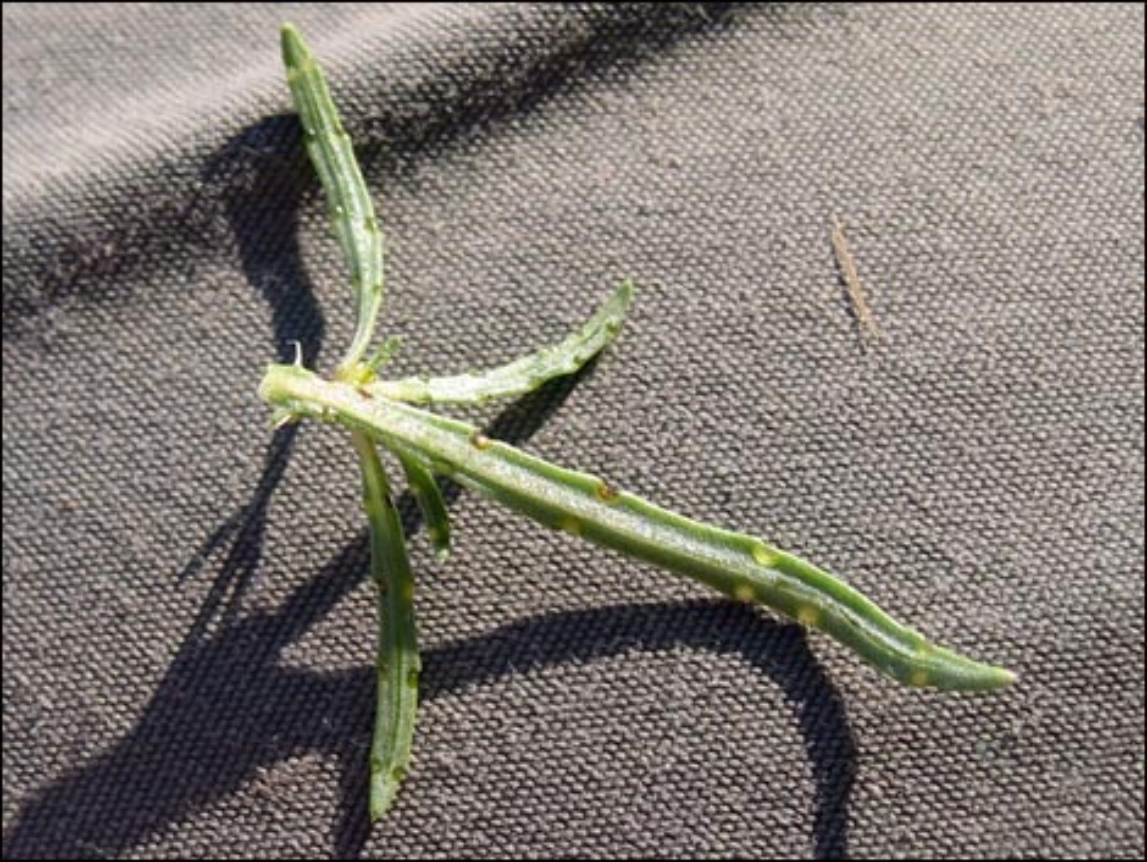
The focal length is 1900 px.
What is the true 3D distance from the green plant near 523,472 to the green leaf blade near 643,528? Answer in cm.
Approximately 0.6 centimetres
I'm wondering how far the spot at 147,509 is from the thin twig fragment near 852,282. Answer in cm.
Approximately 4.0 centimetres
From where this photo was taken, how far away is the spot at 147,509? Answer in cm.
Approximately 10.2 centimetres
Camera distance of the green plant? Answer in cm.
Approximately 9.2 centimetres
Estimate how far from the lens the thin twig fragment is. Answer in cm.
Approximately 10.2 centimetres
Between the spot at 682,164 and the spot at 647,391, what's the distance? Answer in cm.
Approximately 1.3 centimetres
